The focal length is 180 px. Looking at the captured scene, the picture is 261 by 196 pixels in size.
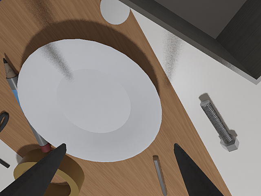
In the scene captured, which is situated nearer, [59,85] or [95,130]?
[59,85]

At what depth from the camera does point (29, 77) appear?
0.180 m

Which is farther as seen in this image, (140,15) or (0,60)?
(0,60)

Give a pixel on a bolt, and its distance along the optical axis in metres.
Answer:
[226, 138], 0.194 metres

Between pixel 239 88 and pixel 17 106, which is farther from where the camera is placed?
pixel 17 106

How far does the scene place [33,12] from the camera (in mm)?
164

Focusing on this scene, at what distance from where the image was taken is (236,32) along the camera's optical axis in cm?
12.6

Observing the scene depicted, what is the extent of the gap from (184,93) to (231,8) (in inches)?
3.23

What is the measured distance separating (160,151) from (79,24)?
175 millimetres

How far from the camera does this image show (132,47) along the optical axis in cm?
16.8

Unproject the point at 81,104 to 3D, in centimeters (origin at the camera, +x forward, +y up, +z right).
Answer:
(20.7, -0.7, -5.6)

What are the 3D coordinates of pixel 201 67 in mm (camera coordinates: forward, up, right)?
(170, 28, 67)

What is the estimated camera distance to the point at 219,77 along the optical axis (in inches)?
6.78

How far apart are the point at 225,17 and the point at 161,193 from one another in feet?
0.841

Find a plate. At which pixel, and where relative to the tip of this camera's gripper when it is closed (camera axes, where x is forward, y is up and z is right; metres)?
[89,100], offset (0.052, 0.038, -0.037)

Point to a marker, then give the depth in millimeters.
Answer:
(13, 84), 195 millimeters

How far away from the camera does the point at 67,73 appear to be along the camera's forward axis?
18.7 centimetres

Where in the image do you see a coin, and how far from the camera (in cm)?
(114,11), 15.2 cm

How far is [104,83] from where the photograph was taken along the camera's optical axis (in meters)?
0.188

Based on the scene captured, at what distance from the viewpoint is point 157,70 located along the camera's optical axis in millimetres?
177
